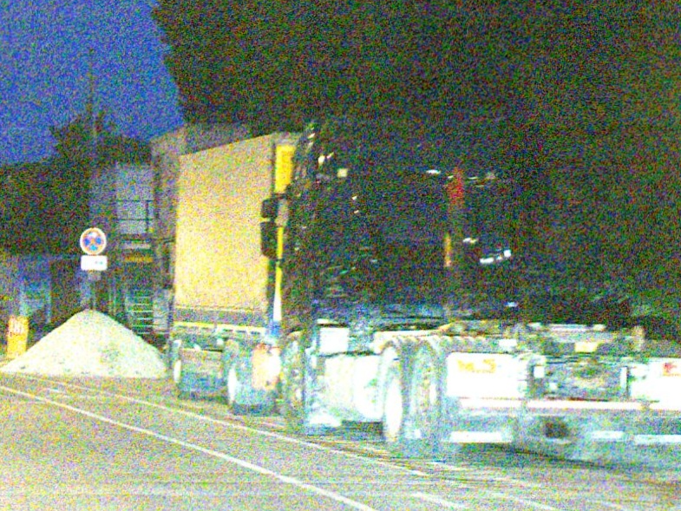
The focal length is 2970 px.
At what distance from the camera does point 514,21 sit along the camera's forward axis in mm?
49444

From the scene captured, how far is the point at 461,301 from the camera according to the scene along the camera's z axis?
34.4 m

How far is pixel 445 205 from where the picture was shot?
113 feet

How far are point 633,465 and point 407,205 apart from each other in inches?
206

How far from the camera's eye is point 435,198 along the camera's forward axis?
34.3m

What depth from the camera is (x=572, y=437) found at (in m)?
30.3

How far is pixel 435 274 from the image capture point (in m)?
34.2

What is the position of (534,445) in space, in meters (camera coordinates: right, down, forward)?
(1.85, 1.80, 28.30)

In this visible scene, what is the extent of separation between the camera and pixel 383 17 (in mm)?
59656

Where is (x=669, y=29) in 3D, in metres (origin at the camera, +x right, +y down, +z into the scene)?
(5.43, -3.71, 49.49)

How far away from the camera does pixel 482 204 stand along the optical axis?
32.5 m

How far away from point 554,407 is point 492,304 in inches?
252

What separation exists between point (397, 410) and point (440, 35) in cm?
2769

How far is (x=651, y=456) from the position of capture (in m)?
30.4

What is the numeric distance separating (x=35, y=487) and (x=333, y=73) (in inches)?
1589

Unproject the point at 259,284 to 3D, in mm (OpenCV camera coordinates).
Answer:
(-1085, 378, 39965)
